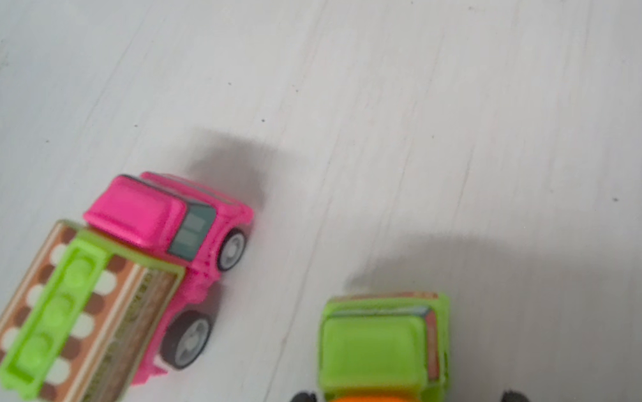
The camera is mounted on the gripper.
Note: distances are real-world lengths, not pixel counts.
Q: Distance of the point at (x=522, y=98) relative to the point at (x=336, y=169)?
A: 57 mm
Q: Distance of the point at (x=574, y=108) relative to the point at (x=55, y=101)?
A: 167 mm
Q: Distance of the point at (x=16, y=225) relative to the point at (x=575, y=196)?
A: 164 mm
